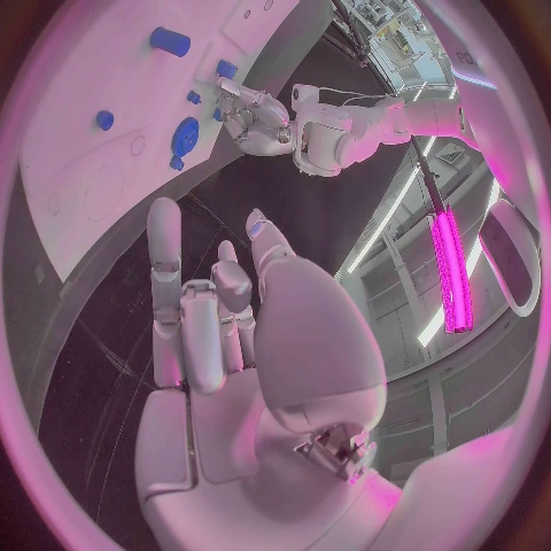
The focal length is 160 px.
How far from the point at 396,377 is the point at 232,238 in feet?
6.97

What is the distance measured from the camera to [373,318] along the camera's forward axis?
93.04 inches

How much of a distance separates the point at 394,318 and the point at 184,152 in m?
3.00

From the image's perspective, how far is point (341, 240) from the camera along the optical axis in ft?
4.04

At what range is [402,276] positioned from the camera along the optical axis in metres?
1.80

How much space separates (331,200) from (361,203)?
30.0cm

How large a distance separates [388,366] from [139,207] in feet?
9.44

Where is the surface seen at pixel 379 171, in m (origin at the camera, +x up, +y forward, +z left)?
(0.711, 1.019, -0.937)

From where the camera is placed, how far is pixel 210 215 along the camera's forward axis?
814 mm

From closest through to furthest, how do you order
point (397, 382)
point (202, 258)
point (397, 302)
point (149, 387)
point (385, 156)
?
point (149, 387)
point (202, 258)
point (385, 156)
point (397, 382)
point (397, 302)

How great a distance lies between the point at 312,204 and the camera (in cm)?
107.7

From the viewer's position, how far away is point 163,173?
21.7cm

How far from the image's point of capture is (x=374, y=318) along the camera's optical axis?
2353mm

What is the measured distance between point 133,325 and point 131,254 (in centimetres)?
26.7

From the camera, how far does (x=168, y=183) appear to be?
251 mm

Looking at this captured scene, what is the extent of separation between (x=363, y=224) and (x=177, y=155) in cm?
138.9

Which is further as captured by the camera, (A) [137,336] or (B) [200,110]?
(A) [137,336]

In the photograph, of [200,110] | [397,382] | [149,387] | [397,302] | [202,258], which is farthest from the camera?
[397,302]

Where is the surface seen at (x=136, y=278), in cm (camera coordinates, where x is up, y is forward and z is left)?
(-1.3, 55.6, 62.0)

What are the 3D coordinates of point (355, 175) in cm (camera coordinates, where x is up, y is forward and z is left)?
(63.0, 101.4, -67.0)

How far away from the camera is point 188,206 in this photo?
734mm

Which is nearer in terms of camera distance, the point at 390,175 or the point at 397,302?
the point at 390,175

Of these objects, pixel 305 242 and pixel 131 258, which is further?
pixel 305 242
